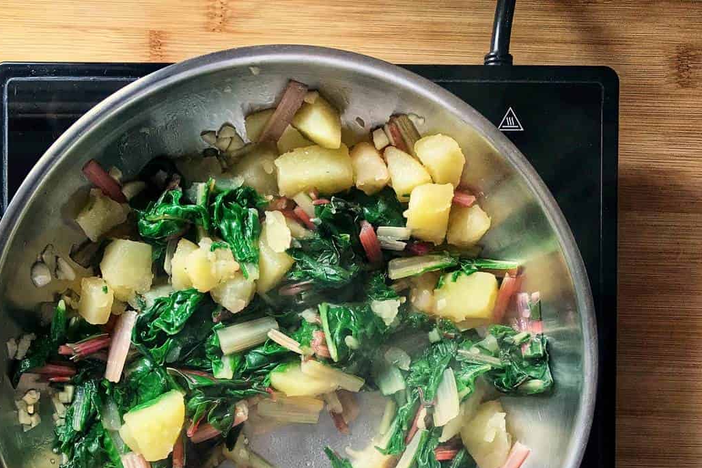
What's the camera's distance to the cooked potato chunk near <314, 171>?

Around 56.7 cm.

